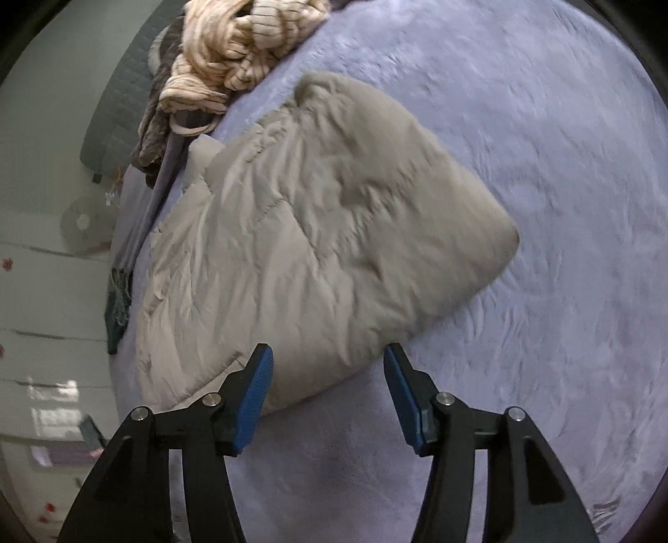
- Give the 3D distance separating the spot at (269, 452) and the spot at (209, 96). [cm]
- I get 54.1 cm.
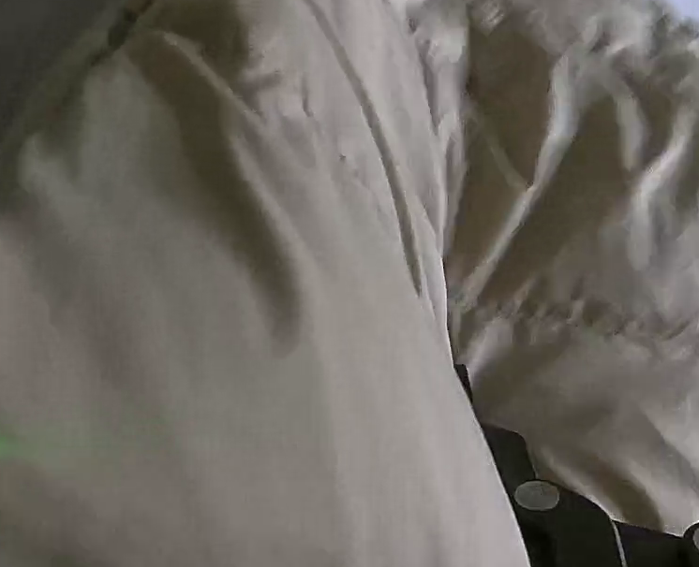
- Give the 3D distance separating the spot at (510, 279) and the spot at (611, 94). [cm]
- I get 8.1 cm.
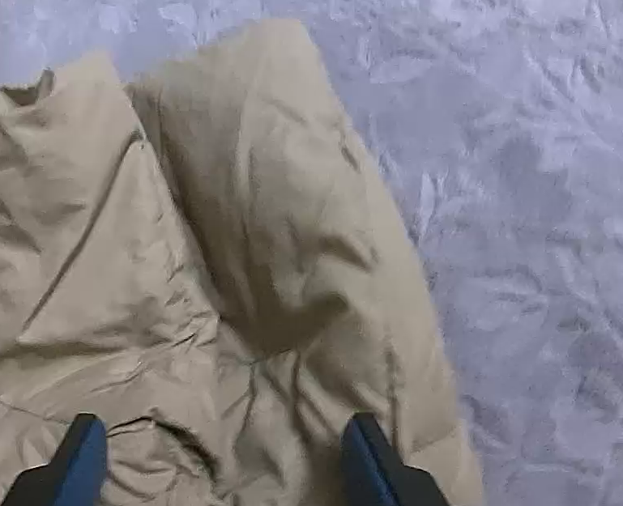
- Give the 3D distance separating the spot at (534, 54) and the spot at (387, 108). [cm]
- I get 8.4 cm.
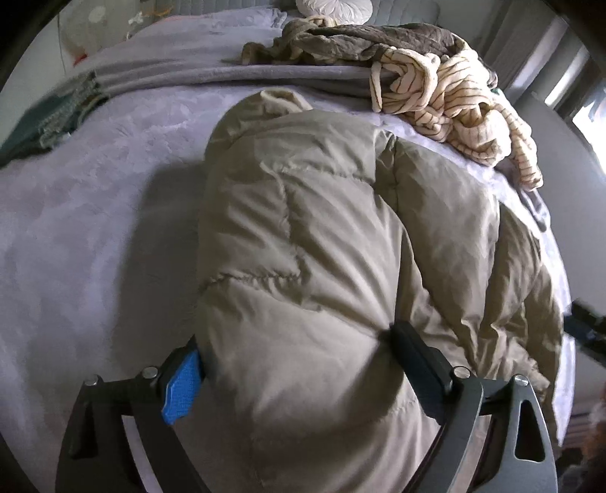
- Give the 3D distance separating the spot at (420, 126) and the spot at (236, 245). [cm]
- I get 48.8 cm.
